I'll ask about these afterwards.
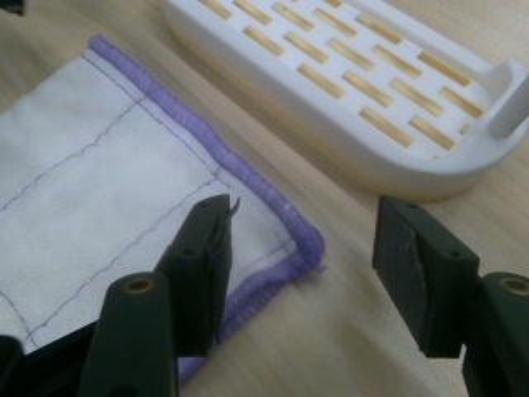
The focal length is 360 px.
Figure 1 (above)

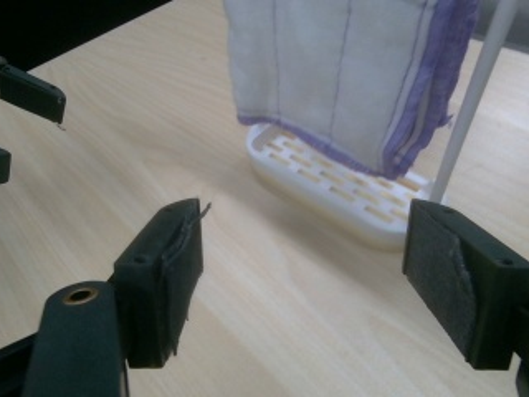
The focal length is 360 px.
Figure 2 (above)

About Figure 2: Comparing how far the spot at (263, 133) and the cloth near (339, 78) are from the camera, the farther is the spot at (263, 133).
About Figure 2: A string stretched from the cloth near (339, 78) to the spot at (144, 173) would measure twenty-one centimetres.
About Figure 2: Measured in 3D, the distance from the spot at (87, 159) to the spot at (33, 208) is seven centimetres.
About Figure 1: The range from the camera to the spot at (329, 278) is twelve centimetres.
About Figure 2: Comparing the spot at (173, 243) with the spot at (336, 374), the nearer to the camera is the spot at (173, 243).
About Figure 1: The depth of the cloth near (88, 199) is thirteen centimetres.
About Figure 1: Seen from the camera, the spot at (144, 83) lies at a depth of fifteen centimetres.
